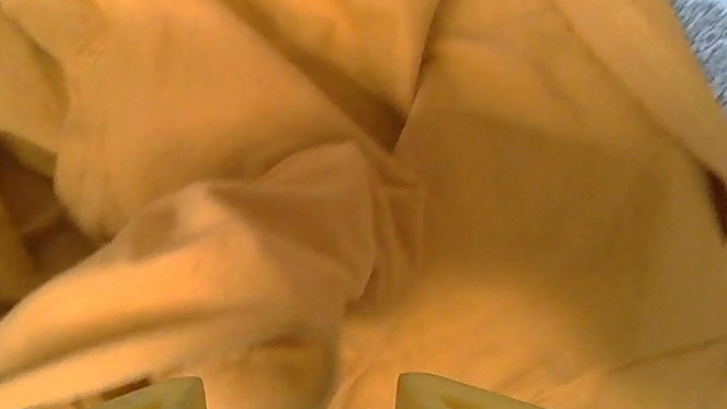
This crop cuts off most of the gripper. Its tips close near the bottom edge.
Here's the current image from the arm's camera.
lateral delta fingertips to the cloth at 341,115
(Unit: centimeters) The left/right gap between the gripper fingers and the cloth at 341,115 measures 1.9 centimeters to the right.
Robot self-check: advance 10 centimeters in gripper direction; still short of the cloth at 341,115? Yes.
